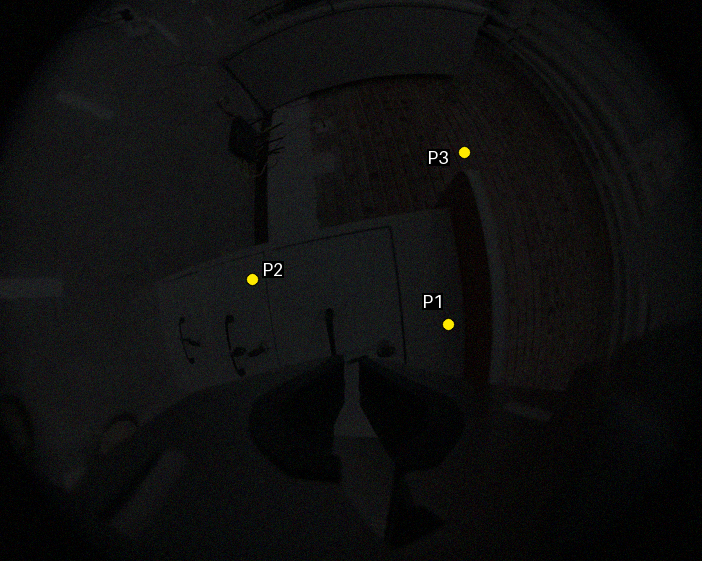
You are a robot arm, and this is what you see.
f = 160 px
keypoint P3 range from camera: 0.644 m
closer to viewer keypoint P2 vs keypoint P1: keypoint P1
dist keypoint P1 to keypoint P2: 0.278 m
